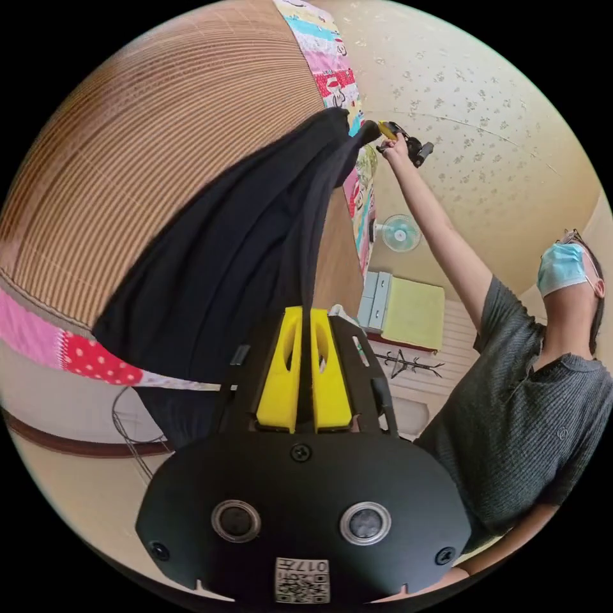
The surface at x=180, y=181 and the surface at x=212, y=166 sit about 5 centimetres from each other.
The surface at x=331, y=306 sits 86 centimetres from the camera.
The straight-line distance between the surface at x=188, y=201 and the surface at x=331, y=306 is 74 centimetres.
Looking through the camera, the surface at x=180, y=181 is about 15 centimetres away.
